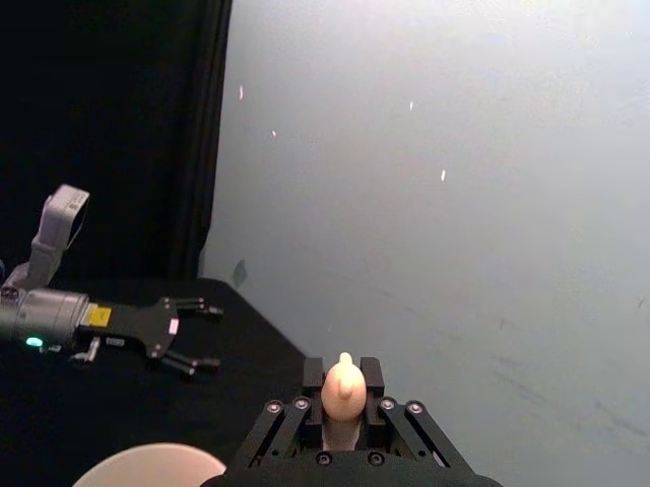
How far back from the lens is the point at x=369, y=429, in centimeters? 13.3 cm
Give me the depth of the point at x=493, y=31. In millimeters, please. 451 mm
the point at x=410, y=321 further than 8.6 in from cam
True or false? true
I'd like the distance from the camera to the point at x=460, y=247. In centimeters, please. 48.0 cm
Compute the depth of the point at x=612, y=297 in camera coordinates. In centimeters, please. 35.8 cm
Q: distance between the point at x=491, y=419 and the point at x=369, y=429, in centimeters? 38.0 cm
